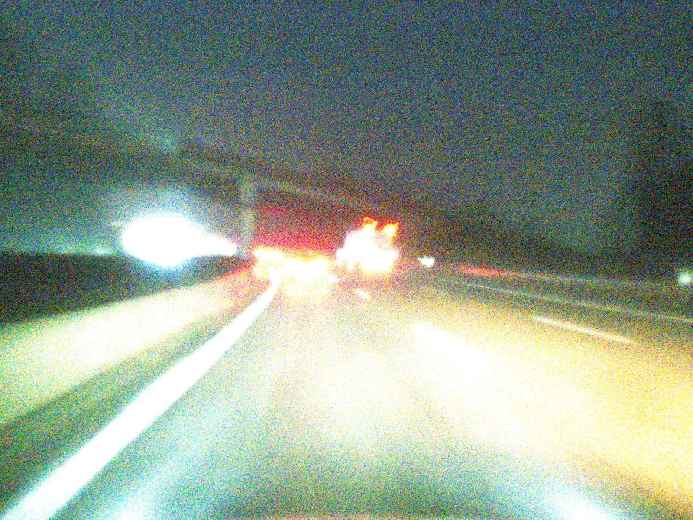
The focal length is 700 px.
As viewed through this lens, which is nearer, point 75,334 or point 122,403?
point 122,403

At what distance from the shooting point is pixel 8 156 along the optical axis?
35.6 m

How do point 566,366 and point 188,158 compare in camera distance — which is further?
point 188,158

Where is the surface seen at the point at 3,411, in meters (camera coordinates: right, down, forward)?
(-3.10, 1.30, 6.28)

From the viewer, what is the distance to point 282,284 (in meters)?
35.3

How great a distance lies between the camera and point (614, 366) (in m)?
10.5

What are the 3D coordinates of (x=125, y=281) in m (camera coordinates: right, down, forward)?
(-4.09, 0.39, 12.85)

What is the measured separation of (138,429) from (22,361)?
154 cm

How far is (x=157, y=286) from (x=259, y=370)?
5.36 meters

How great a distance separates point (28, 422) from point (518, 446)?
4495 mm

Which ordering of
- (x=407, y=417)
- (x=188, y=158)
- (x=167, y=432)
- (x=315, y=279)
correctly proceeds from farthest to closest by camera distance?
(x=188, y=158)
(x=315, y=279)
(x=407, y=417)
(x=167, y=432)

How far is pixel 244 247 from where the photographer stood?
56.3 m

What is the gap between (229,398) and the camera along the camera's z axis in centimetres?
756

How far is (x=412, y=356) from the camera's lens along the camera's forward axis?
11.3 m

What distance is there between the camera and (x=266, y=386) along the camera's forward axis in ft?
27.8

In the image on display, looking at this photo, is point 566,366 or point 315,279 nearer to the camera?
point 566,366

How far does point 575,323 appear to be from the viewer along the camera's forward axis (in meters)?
16.7

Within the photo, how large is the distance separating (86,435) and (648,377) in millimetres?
7116

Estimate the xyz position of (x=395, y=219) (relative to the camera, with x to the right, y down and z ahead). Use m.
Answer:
(4.69, -3.66, 67.26)

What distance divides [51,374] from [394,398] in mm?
3752

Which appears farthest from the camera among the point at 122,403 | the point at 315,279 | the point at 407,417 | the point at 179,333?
the point at 315,279

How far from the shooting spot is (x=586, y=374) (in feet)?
32.0

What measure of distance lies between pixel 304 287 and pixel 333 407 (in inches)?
1103
